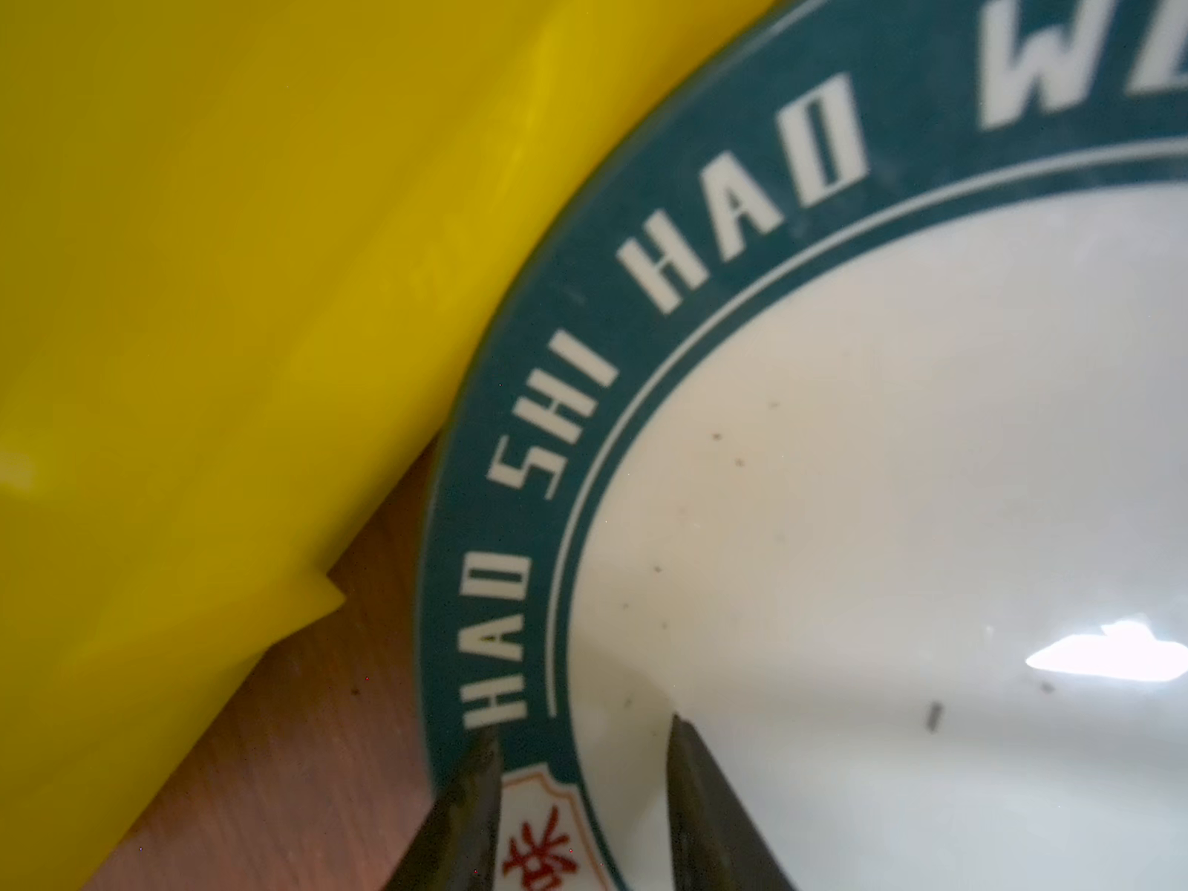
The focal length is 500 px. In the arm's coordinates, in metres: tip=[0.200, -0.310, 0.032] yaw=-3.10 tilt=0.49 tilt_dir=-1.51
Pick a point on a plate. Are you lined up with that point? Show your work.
Plate: pixel (874, 477)
Where the gripper would land: (583, 739)
Offset right in the picture ≈ 0.049 m
Offset up in the picture ≈ 0.048 m
Picture right, in the arm's axes = (cos(yaw), sin(yaw)) = (cos(-3.10), sin(-3.10)) = (-0.999, -0.042)
Picture up, in the arm's axes = (-sin(yaw), cos(yaw)) = (0.042, -0.999)
Move = offset right × picture right + offset up × picture up = 0.049 × (-0.999, -0.042) + 0.048 × (0.042, -0.999) = (-0.047, -0.050) m
New position = tip + move = (0.200, -0.310) + (-0.047, -0.050) = (0.153, -0.360) m
Length of the move = √((-0.047)² + (-0.050)²) = 0.069 m
Lined up (within 0.02 m)? 0.069 ≥ 0.02, so no
